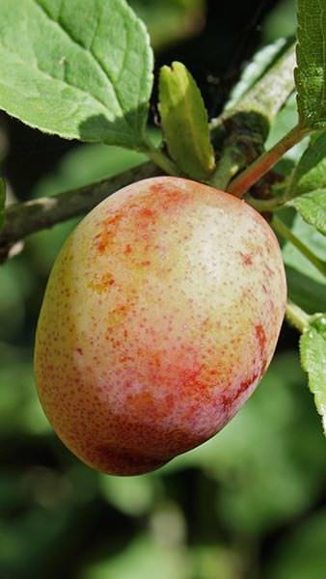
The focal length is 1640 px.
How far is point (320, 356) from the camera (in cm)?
27.2
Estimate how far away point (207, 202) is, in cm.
25.8
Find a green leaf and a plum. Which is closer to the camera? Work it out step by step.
Green leaf: pixel (185, 122), depth ≈ 27.8 cm
Plum: pixel (156, 321), depth ≈ 24.7 cm
Comparison: 24.7 < 27.8
Closer: plum
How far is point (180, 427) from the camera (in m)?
0.26
